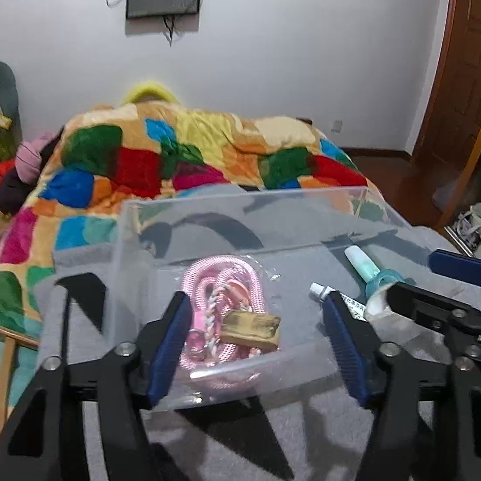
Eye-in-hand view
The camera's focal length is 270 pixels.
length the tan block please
Around 1.5 inches.
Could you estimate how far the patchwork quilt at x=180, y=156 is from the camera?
Around 26.4 inches.
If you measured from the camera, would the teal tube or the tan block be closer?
The tan block.
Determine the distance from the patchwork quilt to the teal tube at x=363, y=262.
Around 22.1 inches.
